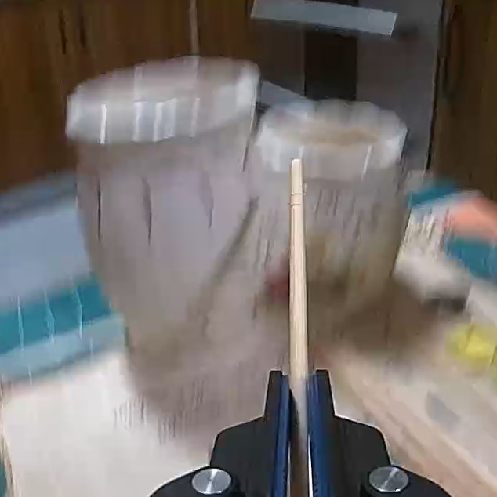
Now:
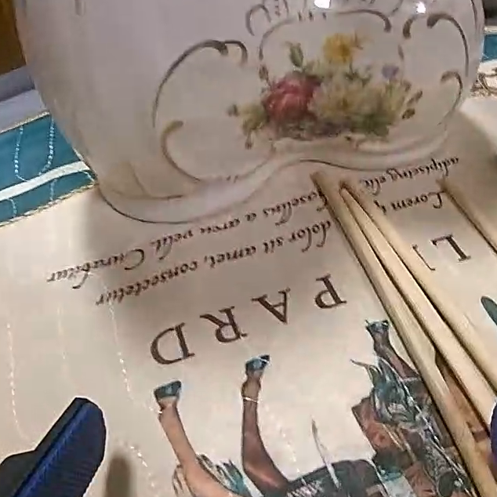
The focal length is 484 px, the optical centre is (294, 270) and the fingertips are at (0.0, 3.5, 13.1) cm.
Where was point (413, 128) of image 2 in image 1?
[364, 291]
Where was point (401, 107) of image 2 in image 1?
[355, 278]
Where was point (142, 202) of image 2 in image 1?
[174, 355]
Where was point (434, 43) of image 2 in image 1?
[375, 226]
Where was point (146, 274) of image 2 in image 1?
[189, 408]
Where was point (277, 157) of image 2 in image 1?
[269, 319]
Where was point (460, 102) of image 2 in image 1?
[394, 264]
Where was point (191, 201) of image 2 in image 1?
[212, 354]
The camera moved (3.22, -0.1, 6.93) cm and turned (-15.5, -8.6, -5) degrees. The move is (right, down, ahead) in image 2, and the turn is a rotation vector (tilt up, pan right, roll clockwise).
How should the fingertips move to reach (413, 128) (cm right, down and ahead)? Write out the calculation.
Match in image 1: (364, 291)
Lens distortion: too large to triangulate
Depth ≈ 17.2 cm
Right of the camera ≈ 4.5 cm
Down from the camera ≈ -5.3 cm
From the fingertips = (right, down, depth) − fingertips = (4.5, -5.3, 17.2) − (0.0, 3.5, 13.1) = (4.5, -8.8, 4.1) cm
Is that point where the fingertips would close? no
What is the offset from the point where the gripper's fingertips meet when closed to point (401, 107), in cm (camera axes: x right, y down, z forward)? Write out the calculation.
Match in image 1: (355, 278)
Lens distortion: too large to triangulate
Depth ≈ 16.1 cm
Right of the camera ≈ 3.8 cm
Down from the camera ≈ -5.8 cm
From the fingertips = (right, down, depth) − fingertips = (3.8, -5.8, 16.1) − (0.0, 3.5, 13.1) = (3.8, -9.3, 3.0) cm
Is that point where the fingertips would close? no
